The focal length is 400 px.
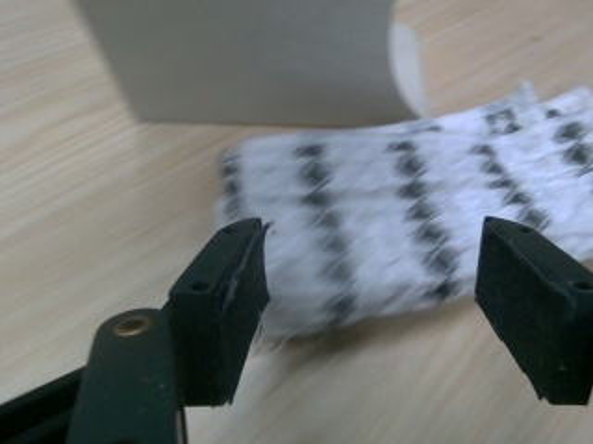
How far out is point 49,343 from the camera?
14.4 centimetres

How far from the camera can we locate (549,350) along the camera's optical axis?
0.221 feet

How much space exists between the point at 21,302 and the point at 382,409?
0.132 m

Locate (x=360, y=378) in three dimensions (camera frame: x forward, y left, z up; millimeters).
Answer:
(134, -22, -53)

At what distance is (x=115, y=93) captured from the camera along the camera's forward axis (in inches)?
8.12

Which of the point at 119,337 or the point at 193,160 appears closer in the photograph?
the point at 119,337

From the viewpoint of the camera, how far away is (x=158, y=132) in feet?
0.633

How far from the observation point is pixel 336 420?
0.128 meters

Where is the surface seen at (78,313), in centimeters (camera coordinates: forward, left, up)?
(14.9, 7.6, -3.2)

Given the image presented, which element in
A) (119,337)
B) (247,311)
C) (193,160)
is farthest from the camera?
(193,160)

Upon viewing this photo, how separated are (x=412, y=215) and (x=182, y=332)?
0.097m

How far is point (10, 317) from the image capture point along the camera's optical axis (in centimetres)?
14.9

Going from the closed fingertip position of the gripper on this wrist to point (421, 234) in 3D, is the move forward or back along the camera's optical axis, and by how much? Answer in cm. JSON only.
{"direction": "forward", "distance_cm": 2.6}

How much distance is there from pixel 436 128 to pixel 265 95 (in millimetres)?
75

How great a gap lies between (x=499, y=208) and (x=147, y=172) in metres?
0.146

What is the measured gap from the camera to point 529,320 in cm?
7.3

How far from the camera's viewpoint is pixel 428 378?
0.133m

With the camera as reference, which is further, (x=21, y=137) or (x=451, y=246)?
(x=21, y=137)

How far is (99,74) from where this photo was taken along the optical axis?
0.699 feet

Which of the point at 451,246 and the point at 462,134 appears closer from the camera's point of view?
the point at 451,246

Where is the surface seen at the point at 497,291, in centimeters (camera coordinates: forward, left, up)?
(8.5, -4.4, -1.5)

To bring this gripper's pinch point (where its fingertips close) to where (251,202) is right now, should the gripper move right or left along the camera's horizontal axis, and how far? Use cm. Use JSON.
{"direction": "left", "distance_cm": 3.5}

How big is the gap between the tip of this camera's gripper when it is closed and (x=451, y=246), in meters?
0.039

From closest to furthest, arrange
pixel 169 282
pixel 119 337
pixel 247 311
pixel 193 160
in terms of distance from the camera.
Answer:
1. pixel 119 337
2. pixel 247 311
3. pixel 169 282
4. pixel 193 160

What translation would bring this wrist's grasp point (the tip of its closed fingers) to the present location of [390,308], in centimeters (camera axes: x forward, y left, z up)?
(2.0, -1.1, -2.1)

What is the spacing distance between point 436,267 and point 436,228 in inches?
0.60
